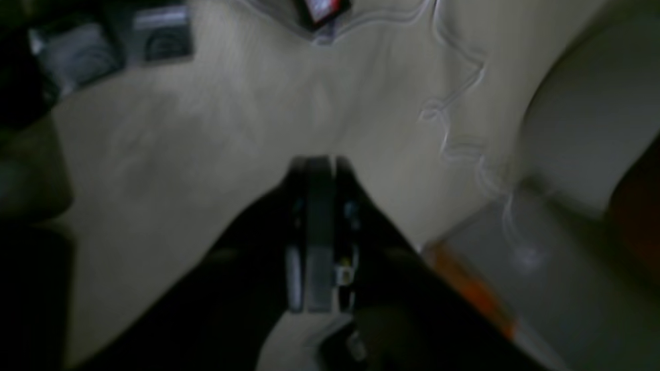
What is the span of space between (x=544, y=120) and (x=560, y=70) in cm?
16.9

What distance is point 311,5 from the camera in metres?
0.638

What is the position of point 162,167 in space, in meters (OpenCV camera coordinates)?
(-0.383, -0.041, 0.815)

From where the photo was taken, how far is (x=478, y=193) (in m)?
1.573

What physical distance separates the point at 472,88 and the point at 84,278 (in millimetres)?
1211

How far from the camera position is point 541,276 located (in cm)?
158.5

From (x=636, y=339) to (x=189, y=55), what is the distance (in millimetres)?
1791

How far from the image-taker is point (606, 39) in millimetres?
1220

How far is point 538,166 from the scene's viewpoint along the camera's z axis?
4.716 ft

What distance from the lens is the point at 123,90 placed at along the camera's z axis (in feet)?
2.202

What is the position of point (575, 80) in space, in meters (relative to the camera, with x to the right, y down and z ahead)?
(0.806, -0.348, 1.224)

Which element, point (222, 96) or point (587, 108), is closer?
point (222, 96)

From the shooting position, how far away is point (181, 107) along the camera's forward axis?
74.4 cm

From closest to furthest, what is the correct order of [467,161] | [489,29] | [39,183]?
[39,183] → [489,29] → [467,161]

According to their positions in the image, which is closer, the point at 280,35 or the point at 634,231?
the point at 280,35

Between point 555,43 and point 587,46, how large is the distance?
7.44 inches

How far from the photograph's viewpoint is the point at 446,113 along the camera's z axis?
3.737 feet

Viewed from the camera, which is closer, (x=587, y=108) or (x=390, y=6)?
(x=390, y=6)

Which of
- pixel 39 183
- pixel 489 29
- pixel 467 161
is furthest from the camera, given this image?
pixel 467 161

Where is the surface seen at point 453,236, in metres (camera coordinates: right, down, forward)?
(0.585, 0.245, 1.763)

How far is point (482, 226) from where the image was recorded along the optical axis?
68.91 inches

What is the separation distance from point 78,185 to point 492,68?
1.130 m

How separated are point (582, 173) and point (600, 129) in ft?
0.529
